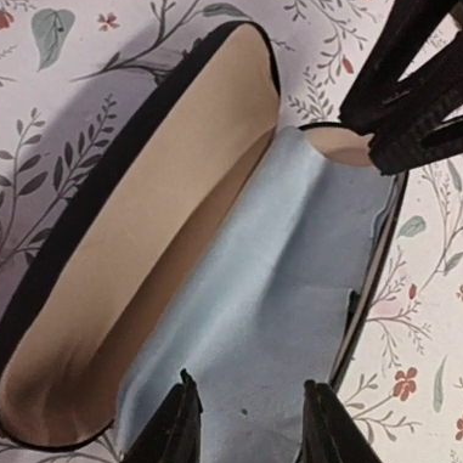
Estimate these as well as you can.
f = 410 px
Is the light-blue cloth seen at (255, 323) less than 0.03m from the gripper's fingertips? nope
